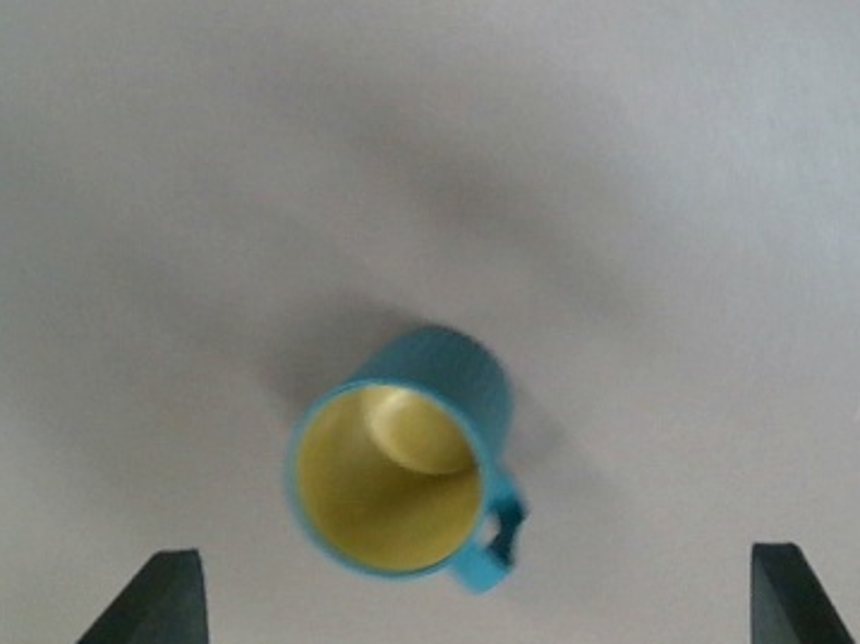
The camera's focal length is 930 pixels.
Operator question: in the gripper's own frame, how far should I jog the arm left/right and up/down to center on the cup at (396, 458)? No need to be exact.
It's 2 in left and 3 in down in the gripper's frame.
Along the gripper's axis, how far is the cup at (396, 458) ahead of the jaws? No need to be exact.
11 in from the fingertips.
